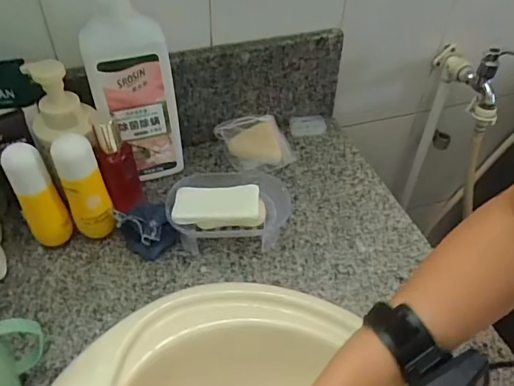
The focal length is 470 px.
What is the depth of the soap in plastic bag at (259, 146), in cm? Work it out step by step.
Edge pixels: (242, 117), (271, 169)
True size ≈ 9.3 cm
Size in pixels = sqrt((271 - 242)^2 + (169 - 117)^2) = 60 px
Depth = focal length * true size / size in pixels = 470 * 9.3 / 60 = 72.8 cm
